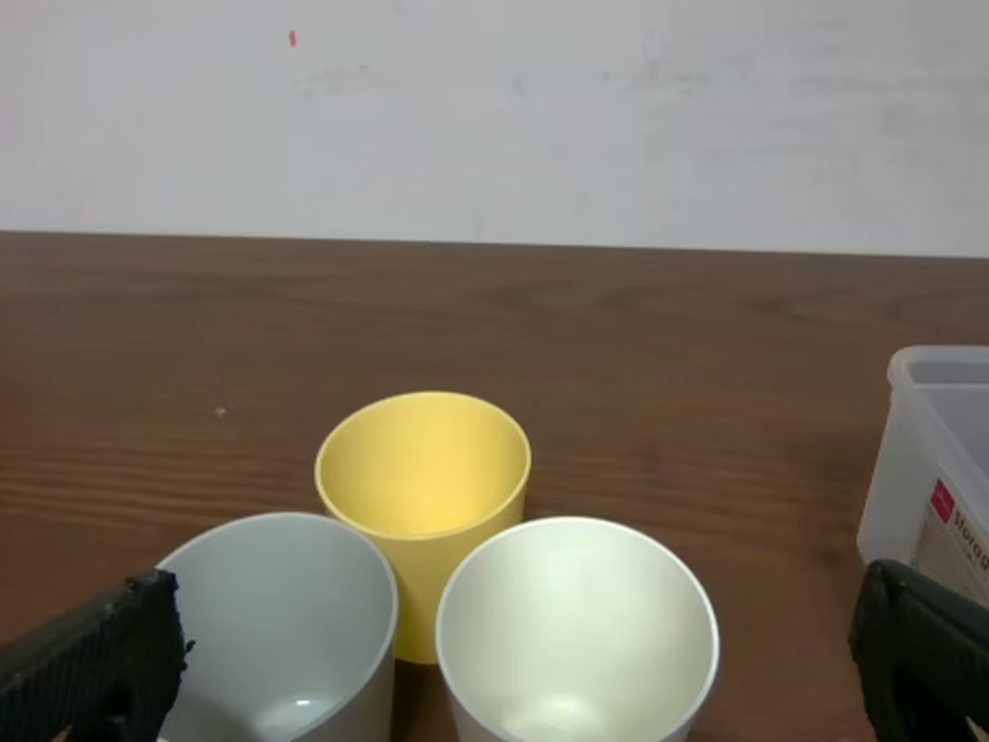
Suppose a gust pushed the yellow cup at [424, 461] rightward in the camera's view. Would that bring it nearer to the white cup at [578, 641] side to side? Yes.
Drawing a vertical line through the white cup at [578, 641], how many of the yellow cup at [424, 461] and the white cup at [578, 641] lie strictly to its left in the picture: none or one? One.
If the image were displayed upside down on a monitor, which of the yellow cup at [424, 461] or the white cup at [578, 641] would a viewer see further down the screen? The yellow cup.
